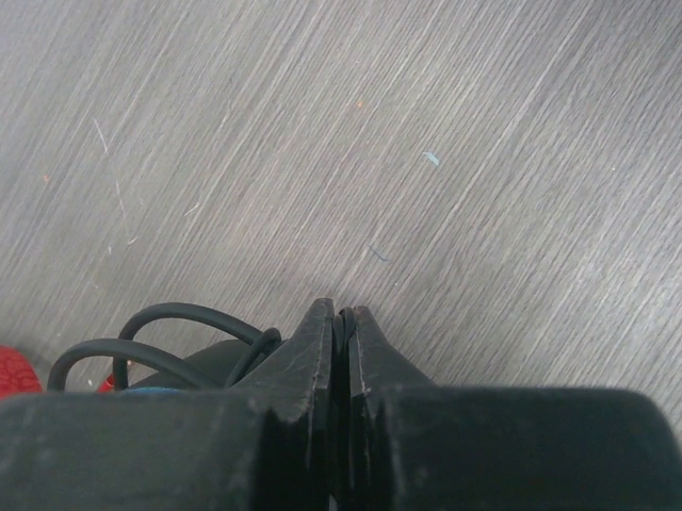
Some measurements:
Prompt: Estimate how far from the lens the point at column 474, row 210 is.
[A] 34.0 centimetres
[B] 23.8 centimetres
Response: B

Prompt: Estimate how far from the lens the point at column 69, row 130 is.
[A] 32.9 centimetres
[B] 52.5 centimetres
Response: A

Prompt: Estimate how far from the lens the point at column 214, row 30 is.
[A] 122.3 centimetres
[B] 246.2 centimetres
[C] 30.2 centimetres
[D] 60.8 centimetres
Response: C

Prompt: Estimate how far from the lens the point at column 269, row 253 is.
[A] 27.0 centimetres
[B] 14.9 centimetres
Response: A

